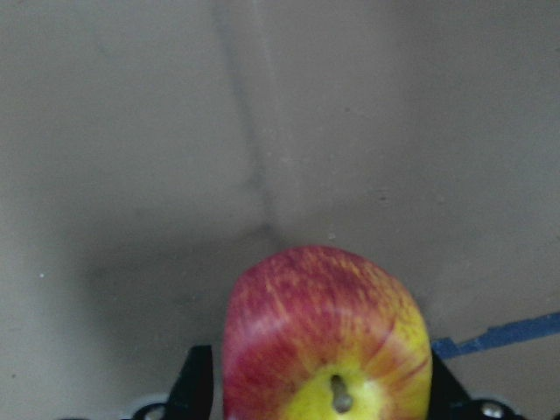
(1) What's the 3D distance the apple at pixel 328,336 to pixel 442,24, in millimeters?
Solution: That's roughly 120 millimeters.
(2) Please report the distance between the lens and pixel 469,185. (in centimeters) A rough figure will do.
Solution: About 16 centimeters from the camera.
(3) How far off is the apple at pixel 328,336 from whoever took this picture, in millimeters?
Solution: The apple at pixel 328,336 sits about 107 millimeters away.
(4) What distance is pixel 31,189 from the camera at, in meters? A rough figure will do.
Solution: Close to 0.16 meters.
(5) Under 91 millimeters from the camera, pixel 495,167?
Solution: no
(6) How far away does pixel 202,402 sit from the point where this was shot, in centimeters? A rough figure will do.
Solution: It's about 13 centimeters away.
